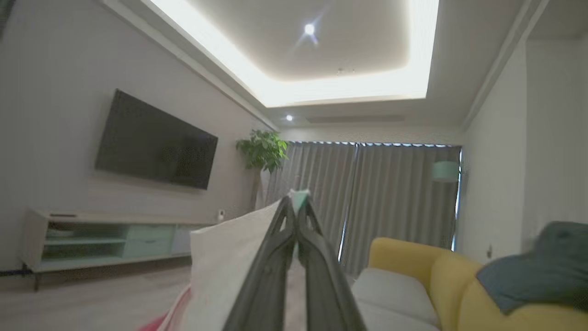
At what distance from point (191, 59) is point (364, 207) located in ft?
10.033

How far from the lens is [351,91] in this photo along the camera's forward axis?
302.2 cm

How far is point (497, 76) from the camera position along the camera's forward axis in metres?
1.890

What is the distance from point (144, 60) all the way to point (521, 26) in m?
3.071

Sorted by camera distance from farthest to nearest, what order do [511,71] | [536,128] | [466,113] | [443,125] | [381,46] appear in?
[443,125] → [466,113] → [381,46] → [511,71] → [536,128]

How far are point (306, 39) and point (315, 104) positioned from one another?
1075 millimetres

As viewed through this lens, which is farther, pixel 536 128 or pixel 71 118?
pixel 71 118

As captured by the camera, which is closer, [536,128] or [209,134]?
[536,128]

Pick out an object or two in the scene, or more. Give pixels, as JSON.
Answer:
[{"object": "garment", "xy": [220, 276]}]

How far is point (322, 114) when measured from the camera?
3660mm

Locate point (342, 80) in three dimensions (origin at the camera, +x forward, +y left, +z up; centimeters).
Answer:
(287.2, -60.8, 132.0)

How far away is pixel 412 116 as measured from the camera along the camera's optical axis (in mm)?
3187

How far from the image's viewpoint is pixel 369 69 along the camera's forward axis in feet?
8.425

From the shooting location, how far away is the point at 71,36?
5.389 ft

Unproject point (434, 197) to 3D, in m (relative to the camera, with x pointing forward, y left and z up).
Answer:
(3.159, -1.977, -0.197)

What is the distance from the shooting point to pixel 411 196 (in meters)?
3.289

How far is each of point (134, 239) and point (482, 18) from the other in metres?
3.226

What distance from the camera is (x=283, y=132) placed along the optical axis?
4.434 m
